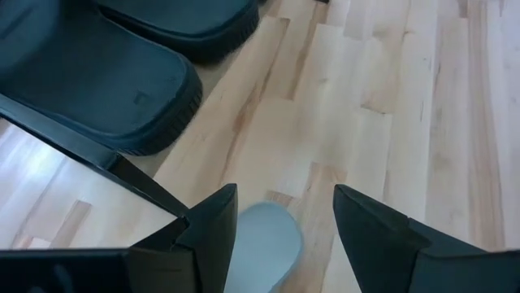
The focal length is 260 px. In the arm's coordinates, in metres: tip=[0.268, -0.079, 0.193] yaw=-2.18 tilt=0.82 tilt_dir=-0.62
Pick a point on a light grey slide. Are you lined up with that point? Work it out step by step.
Light grey slide: pixel (260, 243)
Where the gripper would land if lowered vertically: (271, 246)
Gap right in the image: about -0.011 m
Gap up in the image: about 0.002 m
Image right, in the arm's axes = (cos(yaw), sin(yaw)) = (cos(-2.18), sin(-2.18)) = (-0.572, -0.820)
Image up, in the arm's axes = (-sin(yaw), cos(yaw)) = (0.820, -0.572)
Move = gap right * image right + gap up * image up = -0.011 * (-0.572, -0.820) + 0.002 * (0.820, -0.572) = (0.008, 0.008) m
Goal = tip + move = (0.268, -0.079) + (0.008, 0.008) = (0.276, -0.071) m
Length of the move = sqrt(0.008^2 + 0.008^2) = 0.011 m
Lined up (within 0.02 m)? 0.011 < 0.02, so yes
